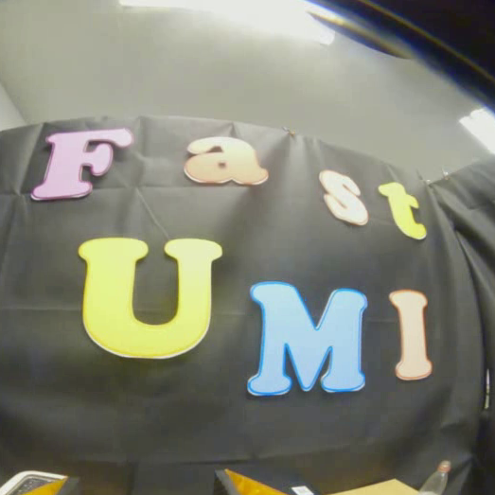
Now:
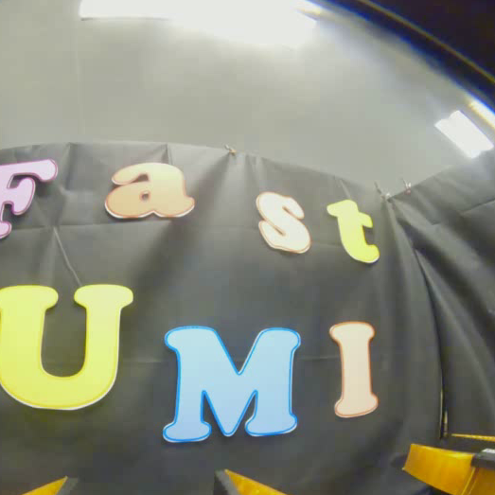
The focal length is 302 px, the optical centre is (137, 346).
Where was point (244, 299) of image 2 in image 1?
[316, 262]
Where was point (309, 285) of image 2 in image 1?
[370, 254]
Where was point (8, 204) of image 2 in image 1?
[86, 166]
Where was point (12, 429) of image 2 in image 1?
[94, 382]
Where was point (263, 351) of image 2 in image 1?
[336, 309]
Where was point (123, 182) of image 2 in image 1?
[199, 151]
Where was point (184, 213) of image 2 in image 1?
[260, 182]
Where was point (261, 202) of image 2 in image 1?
[324, 178]
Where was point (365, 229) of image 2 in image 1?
[413, 209]
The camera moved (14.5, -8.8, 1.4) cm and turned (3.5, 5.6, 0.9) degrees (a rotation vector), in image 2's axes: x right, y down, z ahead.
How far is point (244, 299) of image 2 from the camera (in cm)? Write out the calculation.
Same point in image 1: (316, 262)
Lens distortion: too large to triangulate
Estimated depth ≈ 72.9 cm
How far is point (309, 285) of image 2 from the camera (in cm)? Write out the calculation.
Same point in image 1: (370, 254)
Lens distortion: too large to triangulate
Estimated depth ≈ 74.8 cm
